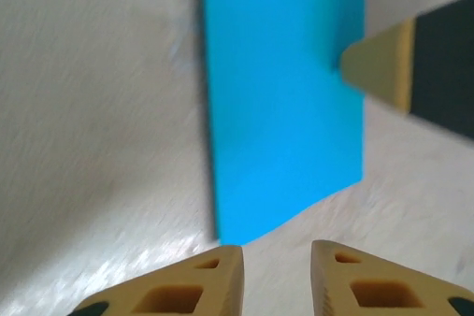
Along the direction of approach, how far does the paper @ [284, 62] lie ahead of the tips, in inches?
2.9 in from the fingertips.

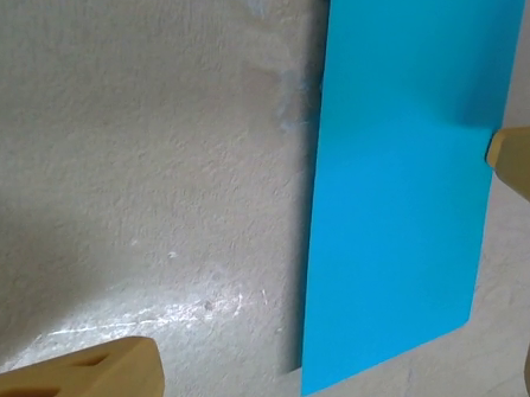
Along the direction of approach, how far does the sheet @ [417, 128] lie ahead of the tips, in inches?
3.5 in from the fingertips.

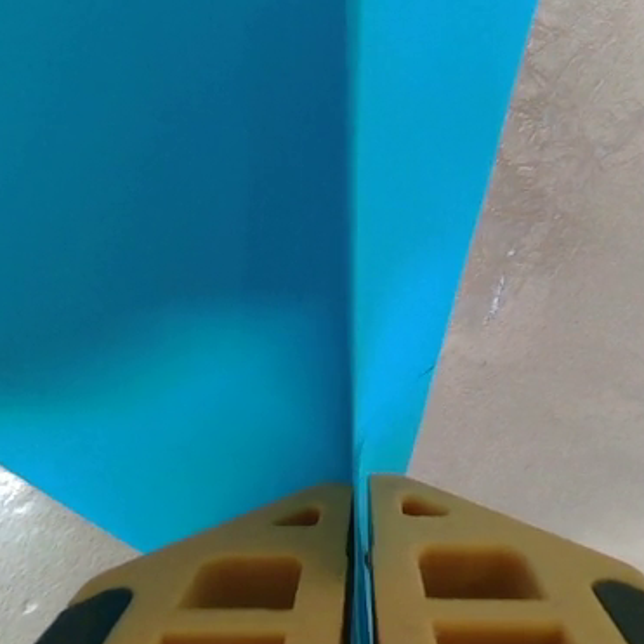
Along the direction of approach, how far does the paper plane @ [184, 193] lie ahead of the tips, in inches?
1.0 in from the fingertips.

